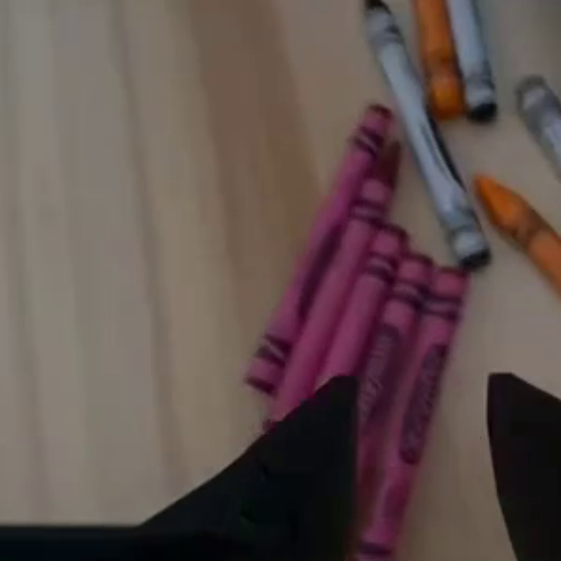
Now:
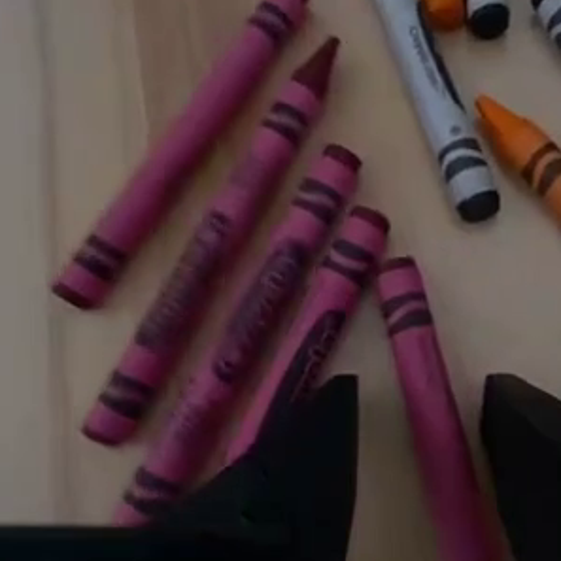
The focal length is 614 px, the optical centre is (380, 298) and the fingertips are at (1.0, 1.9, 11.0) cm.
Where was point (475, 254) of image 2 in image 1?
[475, 294]
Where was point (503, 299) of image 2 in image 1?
[497, 327]
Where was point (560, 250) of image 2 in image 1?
[539, 289]
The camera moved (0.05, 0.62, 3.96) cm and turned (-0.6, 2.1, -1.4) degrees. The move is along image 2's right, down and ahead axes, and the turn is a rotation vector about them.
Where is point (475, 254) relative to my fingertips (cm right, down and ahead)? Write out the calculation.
Same point in image 1: (475, 294)
Lens distortion: small
Without the rotation = (475, 294) rotated by (0.6, -2.1, 1.4) degrees = (452, 290)
Disparity in y = 290 - 254 = 36 px
Pixels from centre = 290 - 298 = -8 px
Depth = (focal length * move down - pixels from centre * move ahead) / disparity = (614 * 0.62 - (-8) * 3.96) / 36 = (380.68 - (-31.68)) / 36 = 412.36 / 36 = 11.5 cm
Right of the camera = (x - centre x) * depth / focal length = (475 - 380) * 11.5 / 614 = 1.8 cm
Down from the camera = (y - centre y) * depth / focal length = (254 - 298) * 11.5 / 614 = -0.8 cm
From the fingertips = (right, down, depth) - fingertips = (1.8, -0.8, 11.5) - (1.0, 1.9, 11.0) = (0.8, -2.7, 0.5) cm
Would closing now pinch that exact spot? no
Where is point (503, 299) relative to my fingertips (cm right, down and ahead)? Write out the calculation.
Same point in image 1: (497, 327)
Lens distortion: small
Without the rotation = (497, 327) rotated by (0.6, -2.1, 1.4) degrees = (473, 323)
Disparity in x = 473 - 503 = -30 px
Pixels from centre = 473 - 380 = 93 px
Depth = (focal length * move right - pixels from centre * move ahead) / disparity = (614 * 0.05 - 93 * 3.96) / (-30) = (30.7 - 368.28) / (-30) = -337.58 / (-30) = 11.3 cm
Right of the camera = (x - centre x) * depth / focal length = (503 - 380) * 11.3 / 614 = 2.3 cm
Down from the camera = (y - centre y) * depth / focal length = (299 - 298) * 11.3 / 614 = 0.0 cm
From the fingertips = (right, down, depth) - fingertips = (2.3, 0.0, 11.3) - (1.0, 1.9, 11.0) = (1.3, -1.9, 0.3) cm
Would closing now pinch that exact spot? maybe
